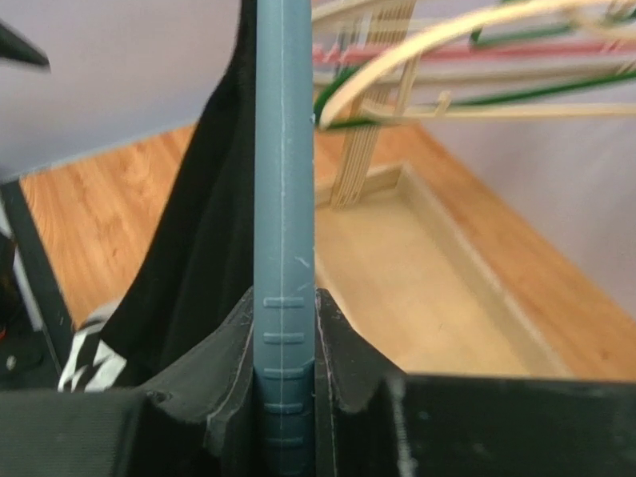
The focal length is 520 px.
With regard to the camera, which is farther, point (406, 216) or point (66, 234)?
point (406, 216)

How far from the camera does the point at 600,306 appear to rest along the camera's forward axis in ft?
2.587

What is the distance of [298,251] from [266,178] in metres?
0.017

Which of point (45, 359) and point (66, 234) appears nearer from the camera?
point (45, 359)

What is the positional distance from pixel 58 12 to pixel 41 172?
25.9 centimetres

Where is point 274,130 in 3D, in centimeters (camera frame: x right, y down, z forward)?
(-0.9, -2.2, 10.6)

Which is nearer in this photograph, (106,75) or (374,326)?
(374,326)

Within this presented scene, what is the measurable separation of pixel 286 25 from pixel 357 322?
63.4 centimetres

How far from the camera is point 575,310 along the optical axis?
78.0 centimetres

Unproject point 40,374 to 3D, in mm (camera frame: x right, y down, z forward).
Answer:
(-349, 170, 623)

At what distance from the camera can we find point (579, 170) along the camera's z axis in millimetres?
765

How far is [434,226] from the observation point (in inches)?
32.31

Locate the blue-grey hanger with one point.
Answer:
[283,132]

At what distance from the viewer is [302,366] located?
9.8 centimetres

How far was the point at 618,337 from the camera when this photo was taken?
0.759 m

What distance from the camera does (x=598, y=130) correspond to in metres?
0.719

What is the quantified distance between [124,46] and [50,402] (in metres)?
0.907

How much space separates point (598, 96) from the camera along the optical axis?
704 mm
